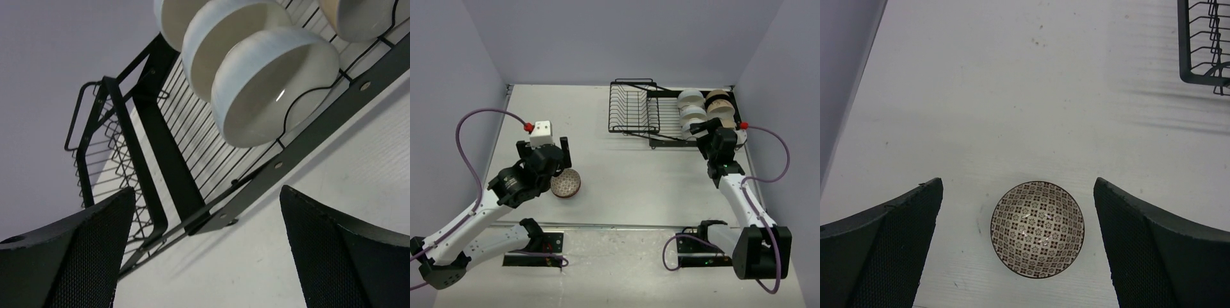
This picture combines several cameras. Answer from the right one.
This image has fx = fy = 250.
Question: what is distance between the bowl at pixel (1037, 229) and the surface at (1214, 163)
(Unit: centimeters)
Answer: 30.6cm

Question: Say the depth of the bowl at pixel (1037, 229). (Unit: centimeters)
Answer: 35.6cm

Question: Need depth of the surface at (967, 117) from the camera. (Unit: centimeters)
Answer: 42.6cm

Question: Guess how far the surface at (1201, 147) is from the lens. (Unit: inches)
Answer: 16.0in

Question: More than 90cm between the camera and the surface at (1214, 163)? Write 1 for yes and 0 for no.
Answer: 0

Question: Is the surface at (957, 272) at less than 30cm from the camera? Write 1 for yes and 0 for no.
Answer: 0

